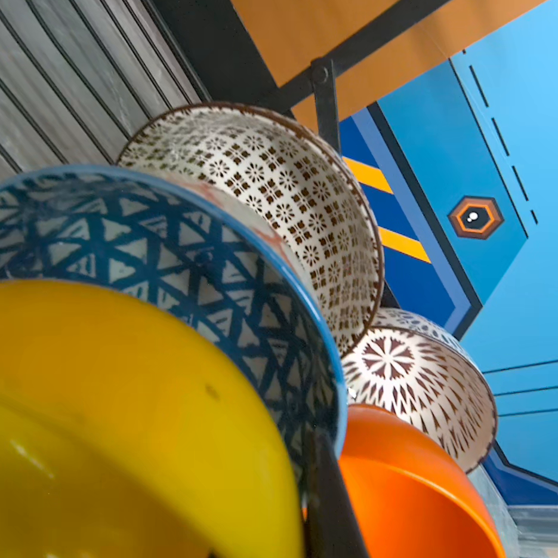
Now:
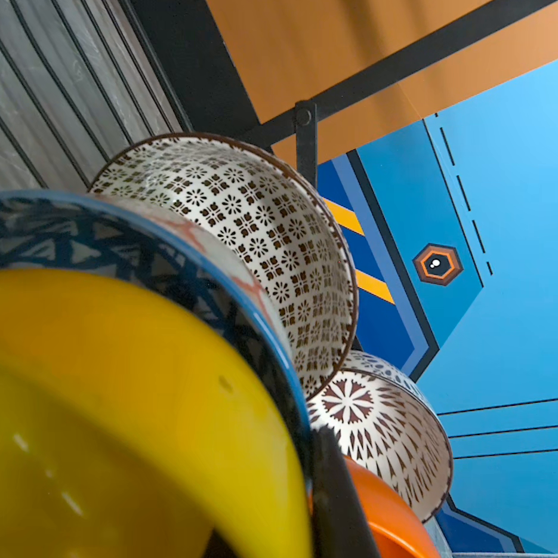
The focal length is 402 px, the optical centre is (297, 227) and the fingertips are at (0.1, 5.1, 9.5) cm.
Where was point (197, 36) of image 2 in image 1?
[206, 3]
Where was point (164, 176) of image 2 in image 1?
[184, 150]
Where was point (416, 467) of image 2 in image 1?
[461, 418]
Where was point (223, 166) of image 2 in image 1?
[241, 135]
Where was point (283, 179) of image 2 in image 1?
[299, 141]
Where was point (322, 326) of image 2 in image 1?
[352, 286]
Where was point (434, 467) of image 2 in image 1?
[478, 418]
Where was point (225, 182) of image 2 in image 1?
[246, 151]
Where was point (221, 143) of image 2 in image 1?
[231, 110]
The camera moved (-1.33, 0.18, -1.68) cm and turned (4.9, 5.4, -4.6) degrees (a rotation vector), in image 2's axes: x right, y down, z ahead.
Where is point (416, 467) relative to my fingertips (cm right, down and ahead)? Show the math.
In image 1: (461, 418)
Lens distortion: small, but non-square pixels can throw off triangulation
Depth by eye ≈ 25.5 cm
Right of the camera ≈ 7.6 cm
Down from the camera ≈ 14.2 cm
Offset = (right, down, depth) - fingertips = (7.6, 14.2, 25.5) - (0.1, 5.1, 9.5) = (7.5, 9.1, 16.0) cm
Would closing now pinch that exact spot? no
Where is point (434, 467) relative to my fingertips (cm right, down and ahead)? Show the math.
In image 1: (478, 418)
Lens distortion: small, but non-square pixels can throw off triangulation
Depth by eye ≈ 25.2 cm
Right of the camera ≈ 8.6 cm
Down from the camera ≈ 14.1 cm
Offset = (right, down, depth) - fingertips = (8.6, 14.1, 25.2) - (0.1, 5.1, 9.5) = (8.5, 9.0, 15.7) cm
Would closing now pinch that exact spot? no
